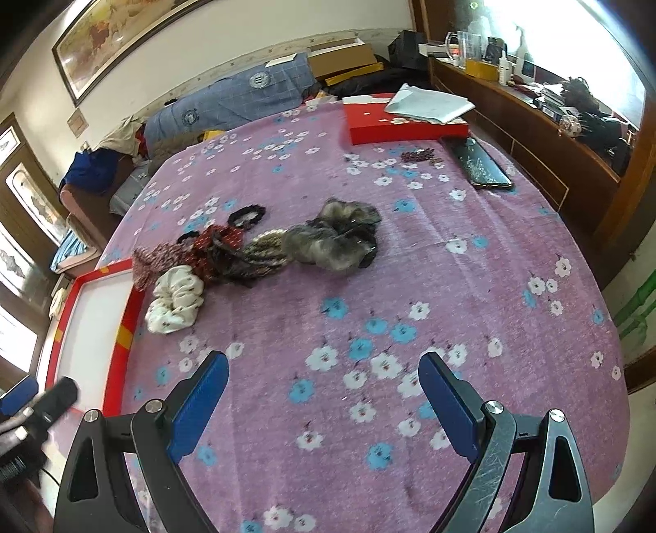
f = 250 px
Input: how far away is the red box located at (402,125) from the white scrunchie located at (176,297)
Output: Straight line: 452 millimeters.
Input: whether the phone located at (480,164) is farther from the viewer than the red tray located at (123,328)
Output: Yes
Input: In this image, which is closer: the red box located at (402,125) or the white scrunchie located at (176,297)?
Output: The white scrunchie is nearer the lens.
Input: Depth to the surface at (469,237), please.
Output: I'd estimate 259 millimeters.
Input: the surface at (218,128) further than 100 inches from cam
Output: No
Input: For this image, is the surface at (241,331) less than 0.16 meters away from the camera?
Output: No
